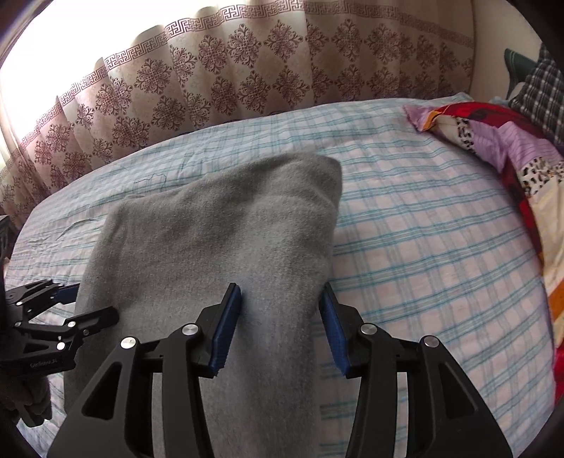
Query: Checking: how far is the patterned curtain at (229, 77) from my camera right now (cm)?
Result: It's 51.4 centimetres away.
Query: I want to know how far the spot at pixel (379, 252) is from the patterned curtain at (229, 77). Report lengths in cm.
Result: I'd say 62.7 centimetres.
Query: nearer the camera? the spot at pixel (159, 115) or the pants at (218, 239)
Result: The pants at (218, 239) is nearer the lens.
